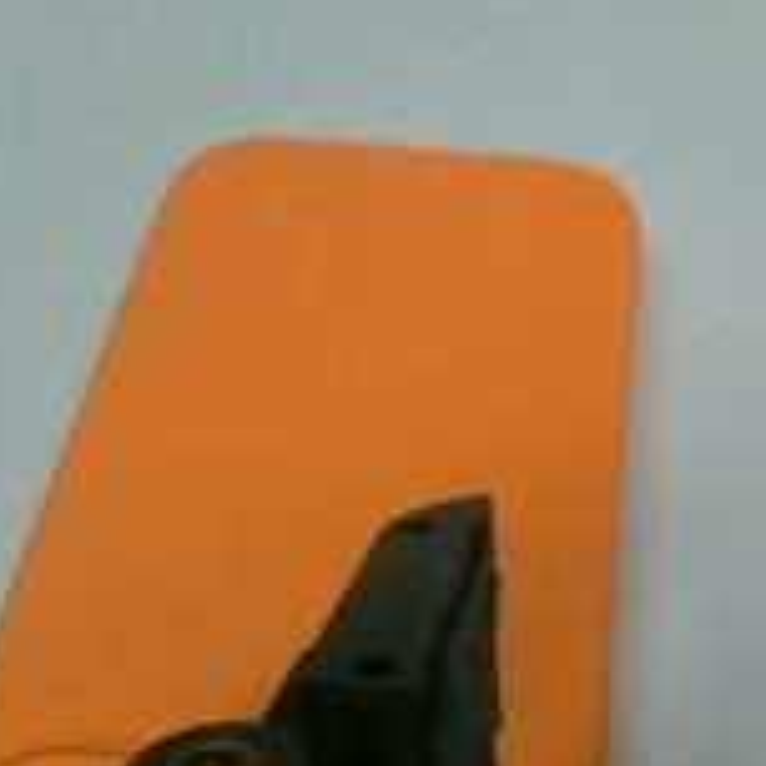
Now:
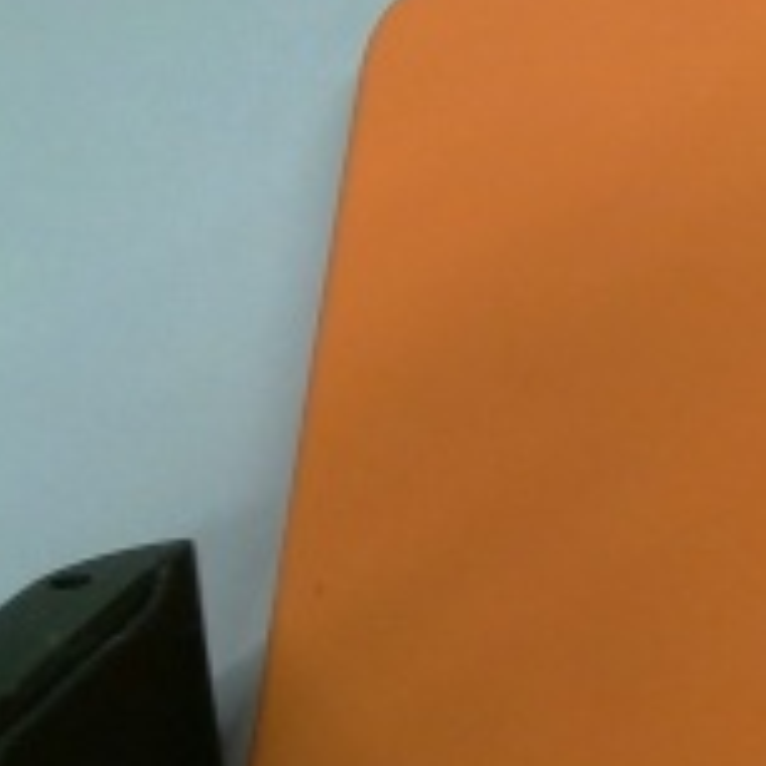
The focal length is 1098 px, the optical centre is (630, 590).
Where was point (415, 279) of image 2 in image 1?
[182, 301]
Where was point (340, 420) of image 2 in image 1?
[119, 379]
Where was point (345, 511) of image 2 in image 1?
[113, 429]
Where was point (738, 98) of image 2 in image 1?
[407, 206]
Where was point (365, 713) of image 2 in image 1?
[105, 543]
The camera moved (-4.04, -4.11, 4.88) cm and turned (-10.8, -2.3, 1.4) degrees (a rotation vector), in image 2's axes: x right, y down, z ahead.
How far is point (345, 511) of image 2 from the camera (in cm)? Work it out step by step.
In image 1: (113, 429)
Lens distortion: small
With the camera's turn undone = (113, 429) rotated by (10.8, 2.3, -1.4) degrees = (138, 227)
Disparity in y = 227 - 511 = -284 px
Pixels from centre = 227 - 590 = -363 px
Depth = (focal length * move down - pixels from centre * move ahead) / disparity = (1098 * (-4.11) - (-363) * 4.88) / (-284) = (-4512.78 - (-1771.44)) / (-284) = -2741.34 / (-284) = 9.7 cm
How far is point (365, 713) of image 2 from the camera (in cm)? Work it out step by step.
In image 1: (105, 543)
Lens distortion: small
With the camera's turn undone = (105, 543) rotated by (10.8, 2.3, -1.4) degrees = (142, 347)
Disparity in y = 347 - 713 = -366 px
Pixels from centre = 347 - 590 = -243 px
Depth = (focal length * move down - pixels from centre * move ahead) / disparity = (1098 * (-4.11) - (-243) * 4.88) / (-366) = (-4512.78 - (-1185.84)) / (-366) = -3326.94 / (-366) = 9.1 cm
